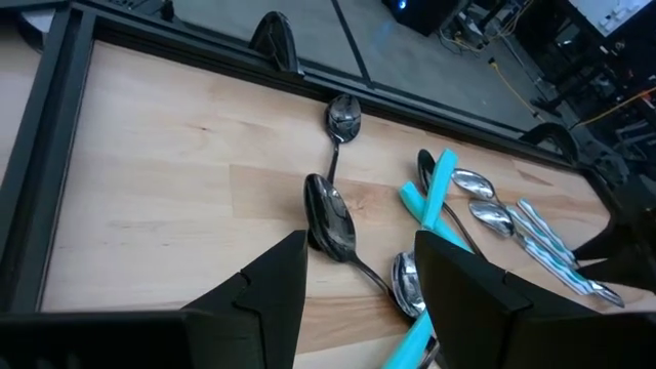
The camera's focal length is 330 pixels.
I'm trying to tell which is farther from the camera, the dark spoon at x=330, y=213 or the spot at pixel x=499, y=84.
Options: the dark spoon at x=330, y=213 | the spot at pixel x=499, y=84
the spot at pixel x=499, y=84
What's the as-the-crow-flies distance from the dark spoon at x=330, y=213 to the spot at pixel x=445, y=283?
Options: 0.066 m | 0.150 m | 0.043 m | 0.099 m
0.150 m
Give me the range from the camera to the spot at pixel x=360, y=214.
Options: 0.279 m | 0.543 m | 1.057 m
0.279 m
